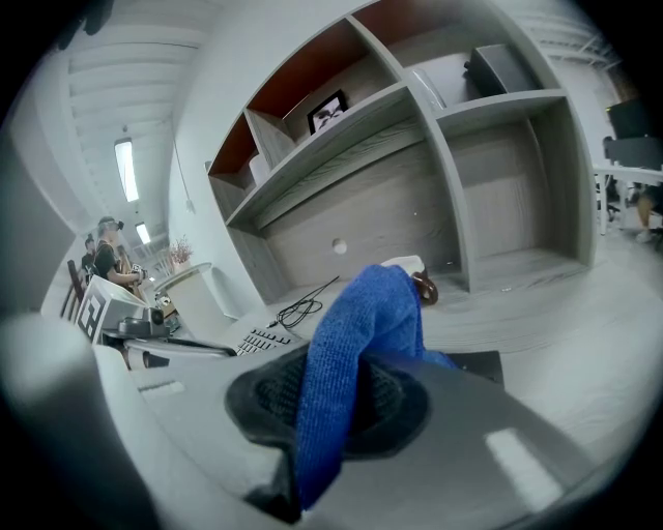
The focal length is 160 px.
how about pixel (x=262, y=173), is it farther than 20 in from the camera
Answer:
no
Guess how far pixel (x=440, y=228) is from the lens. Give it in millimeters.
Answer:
306 mm
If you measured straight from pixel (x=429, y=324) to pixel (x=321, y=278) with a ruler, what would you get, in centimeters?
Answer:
40 cm
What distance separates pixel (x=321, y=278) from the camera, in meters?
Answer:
0.55 m
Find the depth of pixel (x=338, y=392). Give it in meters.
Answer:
0.07 m
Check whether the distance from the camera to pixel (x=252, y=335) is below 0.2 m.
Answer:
no
